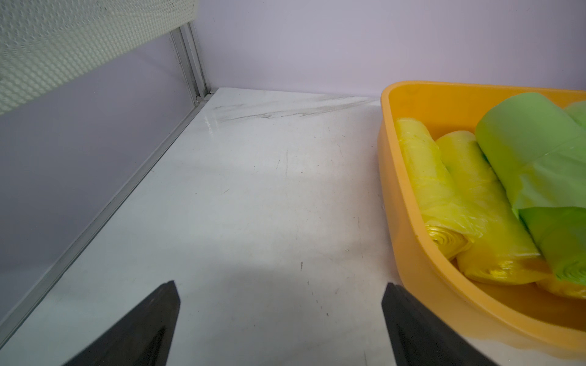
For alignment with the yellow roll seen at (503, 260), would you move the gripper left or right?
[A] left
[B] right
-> [B] right
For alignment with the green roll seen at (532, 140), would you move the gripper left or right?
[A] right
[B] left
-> [A] right
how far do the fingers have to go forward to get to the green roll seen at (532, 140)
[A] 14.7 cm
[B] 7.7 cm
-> [B] 7.7 cm
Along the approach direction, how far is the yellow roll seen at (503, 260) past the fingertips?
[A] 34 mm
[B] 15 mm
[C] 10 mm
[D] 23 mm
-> [A] 34 mm
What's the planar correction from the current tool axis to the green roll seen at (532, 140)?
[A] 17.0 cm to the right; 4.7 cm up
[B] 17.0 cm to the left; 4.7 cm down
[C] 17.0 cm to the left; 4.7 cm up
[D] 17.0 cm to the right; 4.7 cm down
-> [A] 17.0 cm to the right; 4.7 cm up
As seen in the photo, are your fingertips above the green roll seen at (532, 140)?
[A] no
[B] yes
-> [A] no
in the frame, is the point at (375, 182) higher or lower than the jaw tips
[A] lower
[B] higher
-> [B] higher
